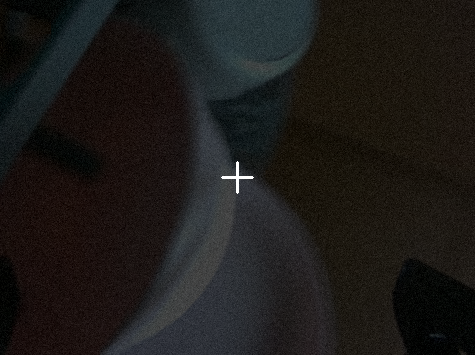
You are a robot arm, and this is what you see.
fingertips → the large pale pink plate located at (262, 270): 140 mm
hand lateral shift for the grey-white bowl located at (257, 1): right 28 mm
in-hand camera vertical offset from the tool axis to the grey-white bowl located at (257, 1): up 48 mm
